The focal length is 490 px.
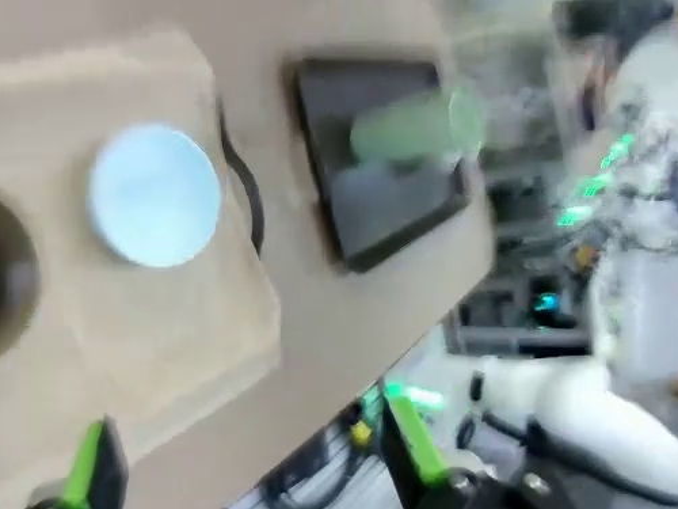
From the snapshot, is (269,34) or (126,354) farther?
(269,34)

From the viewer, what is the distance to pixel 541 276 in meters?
2.228

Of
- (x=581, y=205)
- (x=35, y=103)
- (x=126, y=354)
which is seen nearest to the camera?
(x=35, y=103)

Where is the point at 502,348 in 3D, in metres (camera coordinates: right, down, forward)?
(1.079, 0.609, 3.082)

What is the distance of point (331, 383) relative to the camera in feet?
1.971

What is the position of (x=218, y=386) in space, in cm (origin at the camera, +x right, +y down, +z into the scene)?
(-11.9, 13.3, 47.3)

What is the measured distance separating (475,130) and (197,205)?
0.374 meters

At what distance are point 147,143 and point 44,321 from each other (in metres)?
0.165

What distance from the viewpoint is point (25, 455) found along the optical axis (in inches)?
12.23

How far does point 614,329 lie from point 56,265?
2.456 meters

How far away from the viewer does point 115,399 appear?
37.8 centimetres

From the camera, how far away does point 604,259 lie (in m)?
2.304

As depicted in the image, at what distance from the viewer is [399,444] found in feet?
0.384

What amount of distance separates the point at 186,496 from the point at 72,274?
247 millimetres

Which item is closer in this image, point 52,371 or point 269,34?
point 52,371

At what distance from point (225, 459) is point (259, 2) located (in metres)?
0.521

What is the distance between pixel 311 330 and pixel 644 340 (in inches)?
85.13

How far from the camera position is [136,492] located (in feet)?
1.291

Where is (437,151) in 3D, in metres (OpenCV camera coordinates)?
(0.121, -0.124, 0.582)

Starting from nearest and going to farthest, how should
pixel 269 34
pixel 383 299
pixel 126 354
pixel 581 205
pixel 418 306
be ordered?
pixel 126 354 → pixel 269 34 → pixel 383 299 → pixel 418 306 → pixel 581 205

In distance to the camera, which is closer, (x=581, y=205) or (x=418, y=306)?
(x=418, y=306)

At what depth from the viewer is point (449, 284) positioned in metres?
0.846

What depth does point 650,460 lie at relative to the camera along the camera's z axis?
695 millimetres
